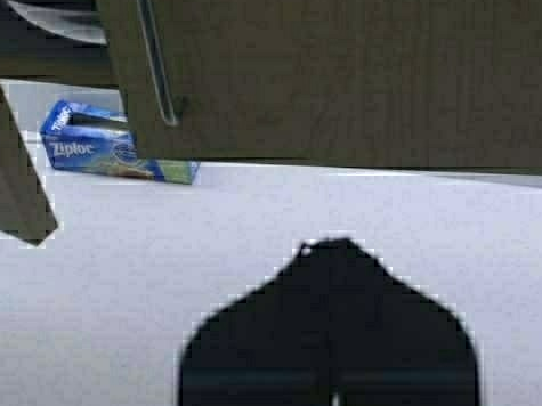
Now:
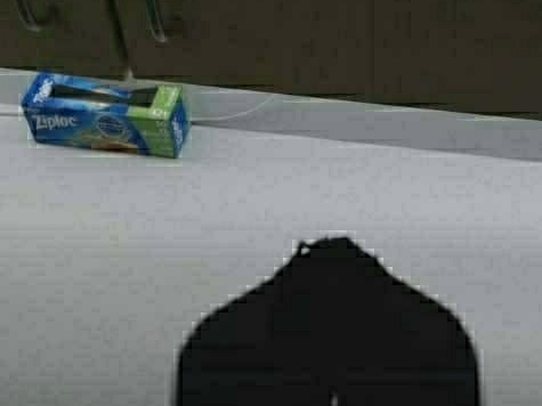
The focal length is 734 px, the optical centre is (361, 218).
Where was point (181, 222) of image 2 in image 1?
[196, 249]
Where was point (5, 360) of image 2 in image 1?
[22, 385]
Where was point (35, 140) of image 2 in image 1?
[53, 168]
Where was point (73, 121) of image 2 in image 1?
[90, 148]
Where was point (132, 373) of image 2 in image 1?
[147, 398]
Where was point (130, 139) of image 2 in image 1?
[146, 166]
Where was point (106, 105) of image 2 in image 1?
[124, 133]
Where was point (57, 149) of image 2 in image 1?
[75, 177]
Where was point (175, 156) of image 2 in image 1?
[189, 183]
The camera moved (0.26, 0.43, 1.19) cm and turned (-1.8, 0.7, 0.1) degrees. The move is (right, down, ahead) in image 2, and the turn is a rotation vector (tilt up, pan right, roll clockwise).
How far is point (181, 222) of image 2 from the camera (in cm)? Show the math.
In image 1: (196, 249)
Lens distortion: small
Without the rotation = (196, 249) rotated by (1.8, -0.7, -0.1) degrees = (187, 226)
Disparity in x = 187 - 181 = 6 px, too small to triangulate
Depth ≈ 78.2 cm
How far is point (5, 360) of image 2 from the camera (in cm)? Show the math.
In image 1: (22, 385)
Lens distortion: small
Without the rotation = (22, 385) rotated by (1.8, -0.7, -0.1) degrees = (14, 362)
Disparity in x = 14 - 5 = 9 px, too small to triangulate
Depth ≈ 66.1 cm
